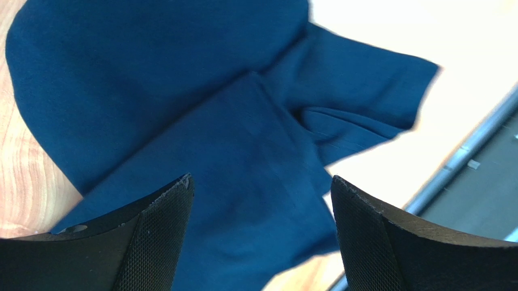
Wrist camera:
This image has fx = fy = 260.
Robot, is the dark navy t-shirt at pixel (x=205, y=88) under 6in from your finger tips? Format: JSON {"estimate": true}
